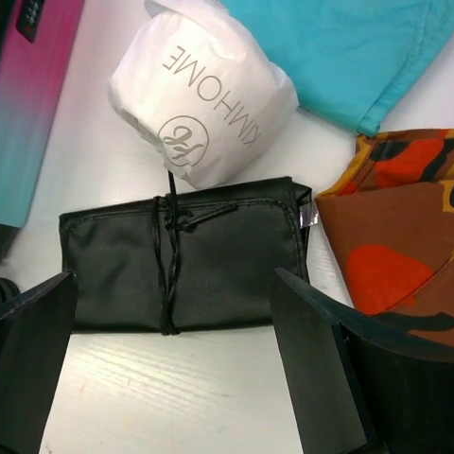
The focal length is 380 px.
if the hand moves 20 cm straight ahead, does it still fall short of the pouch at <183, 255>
No
